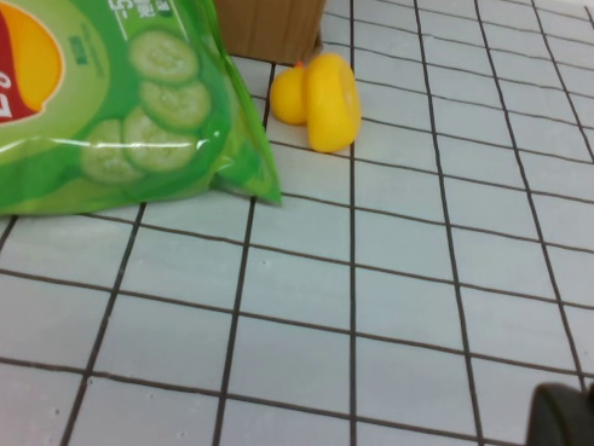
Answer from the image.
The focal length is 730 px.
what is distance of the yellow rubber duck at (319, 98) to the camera 36.7 cm
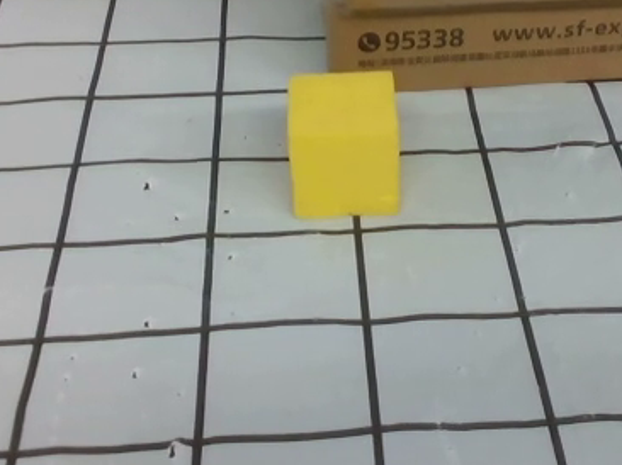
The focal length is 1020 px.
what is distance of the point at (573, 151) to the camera 37.0 cm
